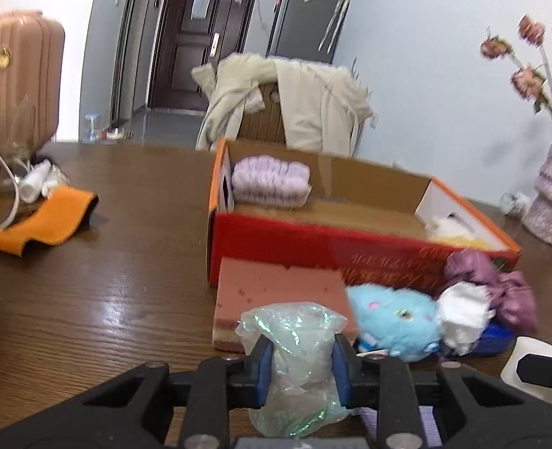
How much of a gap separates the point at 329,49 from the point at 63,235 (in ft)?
9.563

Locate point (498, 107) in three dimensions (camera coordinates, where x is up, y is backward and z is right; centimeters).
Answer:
(38.9, -88.4, 68.6)

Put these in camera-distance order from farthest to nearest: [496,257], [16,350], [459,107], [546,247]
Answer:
1. [459,107]
2. [546,247]
3. [496,257]
4. [16,350]

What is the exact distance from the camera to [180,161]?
1.767ft

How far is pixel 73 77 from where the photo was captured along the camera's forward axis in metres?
2.127

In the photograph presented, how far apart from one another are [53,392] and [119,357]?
0.053 meters

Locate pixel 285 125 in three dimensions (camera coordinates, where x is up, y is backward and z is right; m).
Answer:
(0.317, -1.079, 0.027)

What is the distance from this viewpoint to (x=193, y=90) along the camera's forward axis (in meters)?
4.287

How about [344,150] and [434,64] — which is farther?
[434,64]

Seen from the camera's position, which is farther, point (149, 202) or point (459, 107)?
point (459, 107)

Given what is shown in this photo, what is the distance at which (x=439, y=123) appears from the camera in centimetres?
122.0

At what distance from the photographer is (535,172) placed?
2.407 ft

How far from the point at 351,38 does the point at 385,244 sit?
2.538 meters

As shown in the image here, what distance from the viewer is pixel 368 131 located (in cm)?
189.3

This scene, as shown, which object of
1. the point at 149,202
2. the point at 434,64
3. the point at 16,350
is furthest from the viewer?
the point at 434,64

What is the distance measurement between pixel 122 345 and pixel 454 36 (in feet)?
4.865

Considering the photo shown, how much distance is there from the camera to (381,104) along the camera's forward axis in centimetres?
175.7

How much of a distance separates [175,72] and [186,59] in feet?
0.727

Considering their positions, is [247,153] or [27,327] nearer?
[27,327]

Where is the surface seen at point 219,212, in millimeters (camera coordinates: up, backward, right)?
(9, -250, -41)

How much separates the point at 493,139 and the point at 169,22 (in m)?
4.300

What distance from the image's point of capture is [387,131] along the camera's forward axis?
166.3 centimetres

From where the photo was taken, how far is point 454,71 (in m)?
1.125
